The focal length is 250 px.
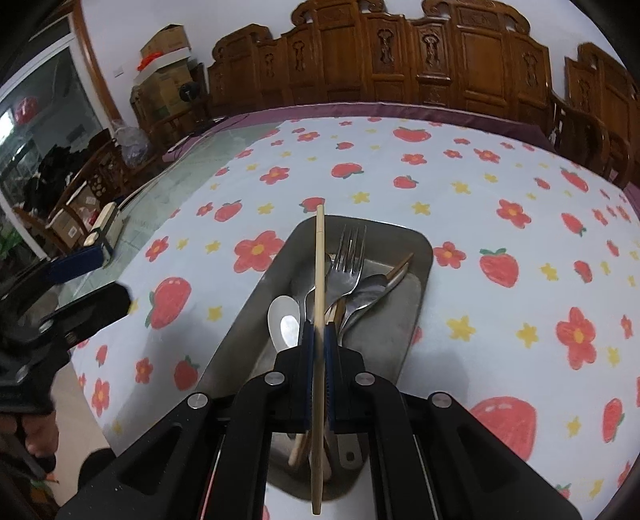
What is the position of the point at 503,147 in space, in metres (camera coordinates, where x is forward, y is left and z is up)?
(0.357, -0.383, 0.256)

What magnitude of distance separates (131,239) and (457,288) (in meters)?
0.59

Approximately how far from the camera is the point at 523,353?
0.496 ft

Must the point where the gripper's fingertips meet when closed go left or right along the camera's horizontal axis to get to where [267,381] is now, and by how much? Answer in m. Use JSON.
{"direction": "left", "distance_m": 0.018}

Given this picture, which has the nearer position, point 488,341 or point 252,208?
point 488,341

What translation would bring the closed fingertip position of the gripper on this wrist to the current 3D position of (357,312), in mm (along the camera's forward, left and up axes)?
(63, -29, 3)

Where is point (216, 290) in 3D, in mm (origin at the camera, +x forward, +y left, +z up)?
(270, 119, -24)

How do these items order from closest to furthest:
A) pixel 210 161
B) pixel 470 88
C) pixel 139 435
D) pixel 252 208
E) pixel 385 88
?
pixel 139 435, pixel 252 208, pixel 210 161, pixel 470 88, pixel 385 88

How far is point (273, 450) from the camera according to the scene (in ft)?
0.50

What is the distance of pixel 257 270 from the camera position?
0.904ft

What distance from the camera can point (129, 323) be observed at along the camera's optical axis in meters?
0.27

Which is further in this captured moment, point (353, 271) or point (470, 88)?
point (470, 88)

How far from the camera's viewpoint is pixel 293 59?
1.00 m

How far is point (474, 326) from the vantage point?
0.595 feet

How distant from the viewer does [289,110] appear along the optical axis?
1.13 m

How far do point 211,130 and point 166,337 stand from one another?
145.6cm

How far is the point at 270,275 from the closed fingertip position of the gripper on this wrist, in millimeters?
88

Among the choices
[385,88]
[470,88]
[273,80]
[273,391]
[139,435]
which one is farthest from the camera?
[273,80]

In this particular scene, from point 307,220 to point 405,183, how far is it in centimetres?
18.4

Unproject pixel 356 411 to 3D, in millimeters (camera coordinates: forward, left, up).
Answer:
(69, -12, -45)

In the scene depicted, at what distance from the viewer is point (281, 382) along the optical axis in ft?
0.25

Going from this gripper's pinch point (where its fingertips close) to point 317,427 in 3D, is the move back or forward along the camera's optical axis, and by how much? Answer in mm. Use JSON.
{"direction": "back", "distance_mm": 26}

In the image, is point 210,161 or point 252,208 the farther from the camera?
point 210,161

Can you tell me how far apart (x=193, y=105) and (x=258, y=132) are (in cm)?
123.5

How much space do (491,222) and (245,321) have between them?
295 millimetres

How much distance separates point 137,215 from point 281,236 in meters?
0.47

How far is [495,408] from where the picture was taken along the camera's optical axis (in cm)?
13.4
